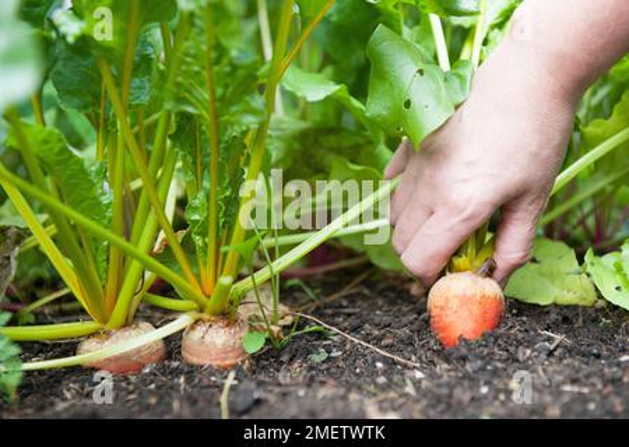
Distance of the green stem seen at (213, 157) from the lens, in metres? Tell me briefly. 0.675 meters, roughly.
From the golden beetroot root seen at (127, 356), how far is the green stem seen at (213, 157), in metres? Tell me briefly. Estimated: 0.133 meters.
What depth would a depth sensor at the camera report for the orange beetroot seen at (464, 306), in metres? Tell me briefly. Around 0.718 meters.
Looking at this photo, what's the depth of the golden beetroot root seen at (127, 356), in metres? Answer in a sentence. The depth is 0.699 meters.
